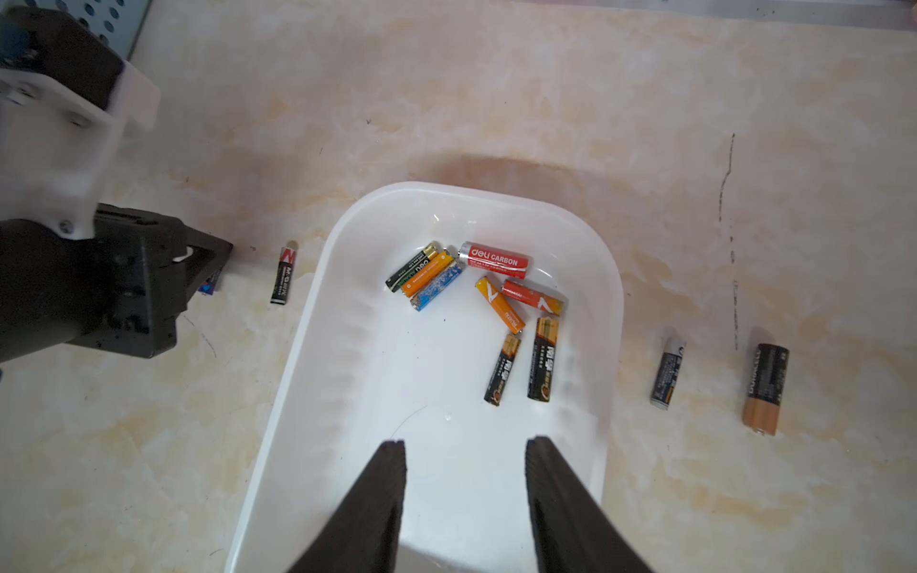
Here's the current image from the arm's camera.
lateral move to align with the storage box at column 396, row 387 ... Left 4.7 centimeters
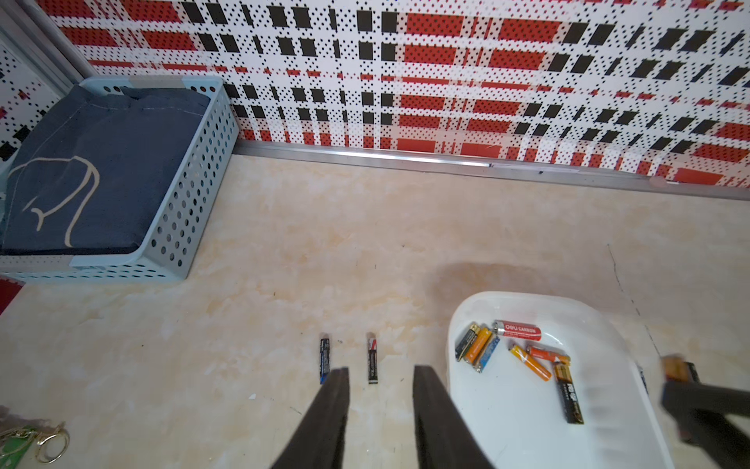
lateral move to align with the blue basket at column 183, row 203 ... Left 24.1 centimeters
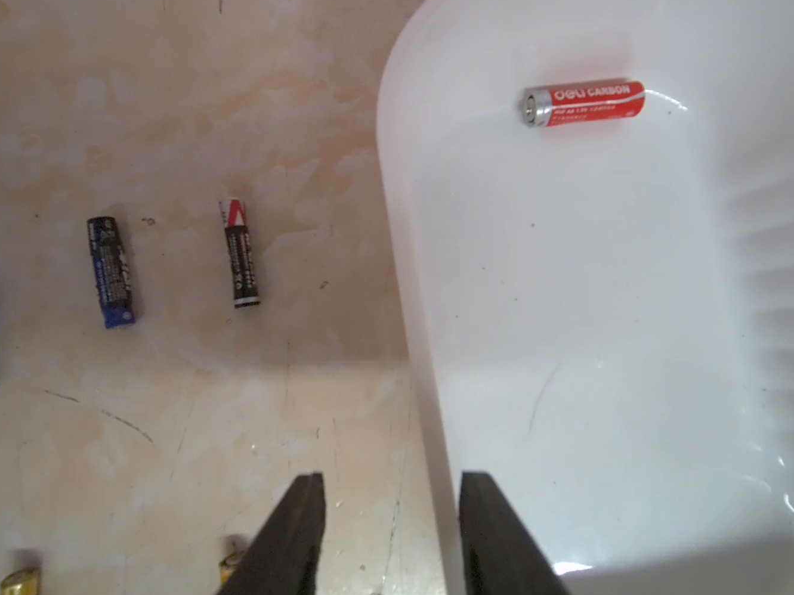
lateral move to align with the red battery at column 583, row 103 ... Right 8.0 centimeters
